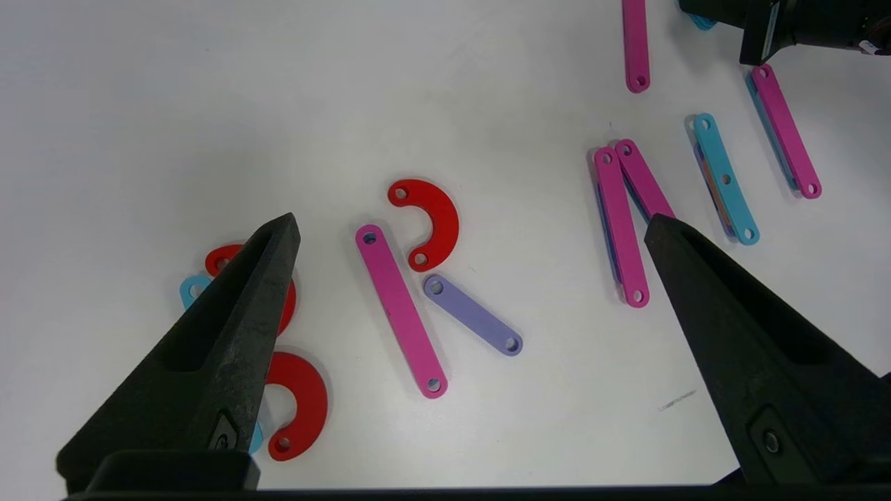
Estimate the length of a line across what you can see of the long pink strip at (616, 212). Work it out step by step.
Actual span ≈ 13.0 cm
Endpoints: (602, 147), (638, 307)
Span in pixels = √((638 - 602)² + (307 - 147)²) = 164 px
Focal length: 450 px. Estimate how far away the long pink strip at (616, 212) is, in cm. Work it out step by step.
Depth = focal length · actual span / span in pixels = 450 · 13.0 / 164 = 35.7 cm
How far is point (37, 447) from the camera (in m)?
0.274
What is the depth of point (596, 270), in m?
0.358
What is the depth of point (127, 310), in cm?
29.1
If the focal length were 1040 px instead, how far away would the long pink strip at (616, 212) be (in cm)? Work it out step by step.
Depth = focal length · actual span / span in pixels = 1040 · 13.0 / 164 = 82.4 cm
